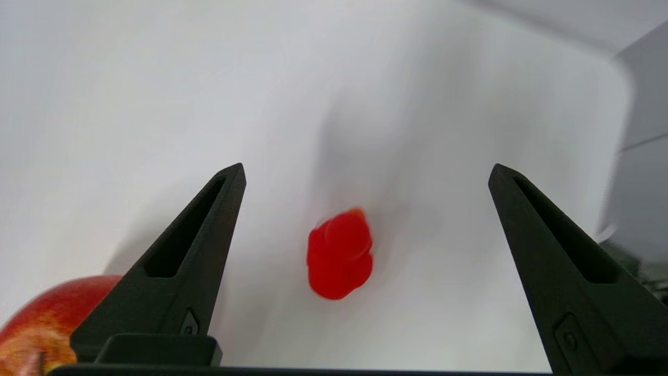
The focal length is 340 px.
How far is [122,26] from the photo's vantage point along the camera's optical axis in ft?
0.851

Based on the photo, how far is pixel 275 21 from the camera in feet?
0.883

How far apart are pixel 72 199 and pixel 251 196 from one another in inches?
4.73

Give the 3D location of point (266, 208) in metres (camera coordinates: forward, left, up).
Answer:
(0.234, 0.047, -0.014)

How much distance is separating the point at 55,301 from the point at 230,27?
0.216 meters

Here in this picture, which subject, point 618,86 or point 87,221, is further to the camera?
point 618,86

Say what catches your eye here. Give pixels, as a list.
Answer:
- duck (339,254)

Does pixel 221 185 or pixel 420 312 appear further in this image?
pixel 420 312

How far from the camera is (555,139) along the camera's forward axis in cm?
26.2

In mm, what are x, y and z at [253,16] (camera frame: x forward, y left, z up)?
(269, 65, 138)

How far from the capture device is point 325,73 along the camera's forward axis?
0.856ft

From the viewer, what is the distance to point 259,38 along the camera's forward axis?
26.4cm

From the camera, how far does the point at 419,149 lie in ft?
0.825

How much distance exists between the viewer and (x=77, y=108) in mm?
242

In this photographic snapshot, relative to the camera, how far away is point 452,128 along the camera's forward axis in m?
0.257

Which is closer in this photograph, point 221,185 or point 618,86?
point 221,185

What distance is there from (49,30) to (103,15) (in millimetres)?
39

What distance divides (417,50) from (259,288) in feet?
0.713
